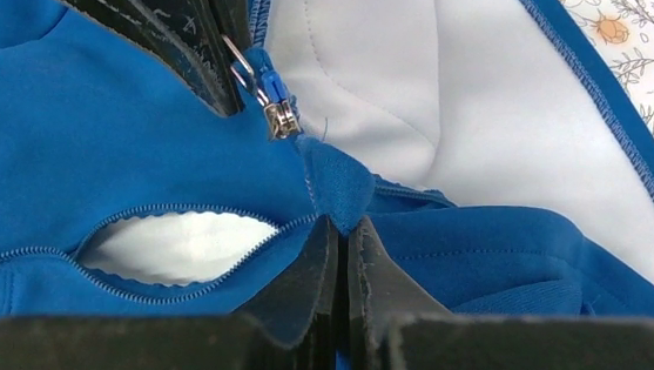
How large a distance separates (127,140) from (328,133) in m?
0.149

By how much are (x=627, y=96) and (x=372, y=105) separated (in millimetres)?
182

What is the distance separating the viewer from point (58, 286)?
281 mm

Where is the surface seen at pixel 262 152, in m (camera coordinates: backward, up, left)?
(-0.295, 0.019, 0.037)

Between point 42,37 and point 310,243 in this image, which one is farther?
point 42,37

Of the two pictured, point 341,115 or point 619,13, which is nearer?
point 341,115

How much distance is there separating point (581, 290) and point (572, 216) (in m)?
0.056

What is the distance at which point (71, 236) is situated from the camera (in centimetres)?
30.5

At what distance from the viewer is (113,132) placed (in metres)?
0.296

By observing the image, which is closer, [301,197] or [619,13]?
[301,197]

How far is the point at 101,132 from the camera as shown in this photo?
29.6cm

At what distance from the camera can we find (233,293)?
26.6 centimetres

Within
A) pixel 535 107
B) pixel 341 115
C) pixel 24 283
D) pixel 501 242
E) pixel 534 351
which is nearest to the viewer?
pixel 534 351

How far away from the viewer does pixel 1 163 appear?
30.1cm

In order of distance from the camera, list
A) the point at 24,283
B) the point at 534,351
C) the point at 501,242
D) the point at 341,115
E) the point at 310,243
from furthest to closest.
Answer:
the point at 24,283 → the point at 501,242 → the point at 341,115 → the point at 310,243 → the point at 534,351

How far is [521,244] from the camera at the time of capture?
23.4 cm

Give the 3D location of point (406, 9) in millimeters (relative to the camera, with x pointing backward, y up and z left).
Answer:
(-248, 87, -40)

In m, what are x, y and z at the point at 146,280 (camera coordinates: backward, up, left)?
(-0.302, -0.055, 0.105)

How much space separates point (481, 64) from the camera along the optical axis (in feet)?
1.034

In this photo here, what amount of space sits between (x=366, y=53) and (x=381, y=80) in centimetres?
1.4

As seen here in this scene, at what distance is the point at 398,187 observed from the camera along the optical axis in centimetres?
23.5

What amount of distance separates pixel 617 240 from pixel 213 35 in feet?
0.815

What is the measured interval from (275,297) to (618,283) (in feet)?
0.738
